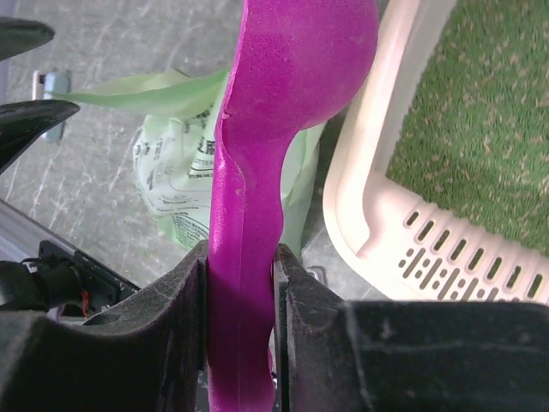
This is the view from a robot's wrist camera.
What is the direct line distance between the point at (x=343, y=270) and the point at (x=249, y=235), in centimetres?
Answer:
29 centimetres
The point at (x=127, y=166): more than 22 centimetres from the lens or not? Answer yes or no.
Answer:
yes
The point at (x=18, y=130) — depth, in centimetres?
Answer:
Approximately 20 centimetres.
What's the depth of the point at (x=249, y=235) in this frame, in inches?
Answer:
5 inches from the camera.
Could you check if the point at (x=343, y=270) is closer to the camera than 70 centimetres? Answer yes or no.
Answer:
yes
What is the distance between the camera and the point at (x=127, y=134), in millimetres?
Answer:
518 millimetres from the camera.
